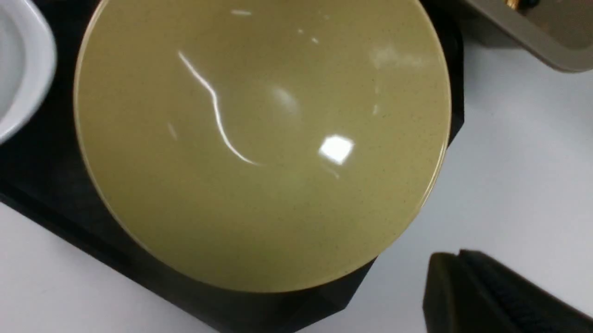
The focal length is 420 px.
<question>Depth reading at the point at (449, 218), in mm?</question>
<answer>353 millimeters.</answer>
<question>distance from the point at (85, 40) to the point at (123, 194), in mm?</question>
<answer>89 millimeters.</answer>
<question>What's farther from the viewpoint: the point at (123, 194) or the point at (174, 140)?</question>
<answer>The point at (174, 140).</answer>
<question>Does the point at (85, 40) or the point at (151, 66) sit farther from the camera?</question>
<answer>The point at (151, 66).</answer>
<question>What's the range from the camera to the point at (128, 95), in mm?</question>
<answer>264 millimeters.</answer>
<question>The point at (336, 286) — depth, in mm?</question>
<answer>314 millimeters.</answer>
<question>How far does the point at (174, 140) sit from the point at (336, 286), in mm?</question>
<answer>158 millimeters.</answer>
